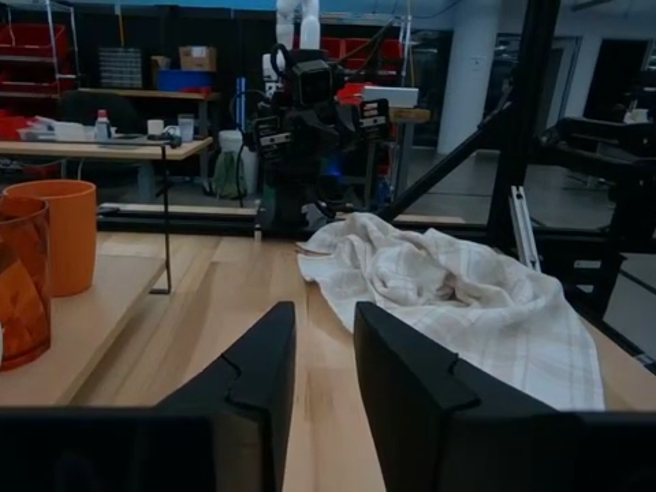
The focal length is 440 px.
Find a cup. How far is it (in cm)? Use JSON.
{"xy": [66, 264], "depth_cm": 41.6}
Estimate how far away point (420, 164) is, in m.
5.370
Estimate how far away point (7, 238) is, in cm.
29.4
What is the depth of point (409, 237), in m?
0.566
